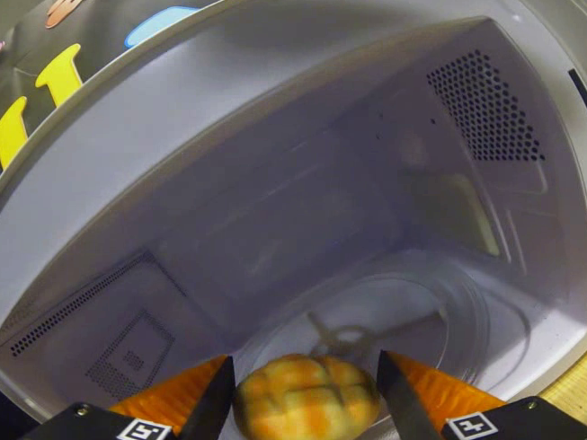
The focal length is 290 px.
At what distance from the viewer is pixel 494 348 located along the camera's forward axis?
0.118m

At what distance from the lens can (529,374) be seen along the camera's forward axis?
8.9cm

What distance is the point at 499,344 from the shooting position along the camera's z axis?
0.389ft

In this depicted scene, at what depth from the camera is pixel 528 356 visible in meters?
0.097

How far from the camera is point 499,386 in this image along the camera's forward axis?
0.308 feet

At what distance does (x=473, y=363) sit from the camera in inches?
4.67

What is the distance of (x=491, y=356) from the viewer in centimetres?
11.5
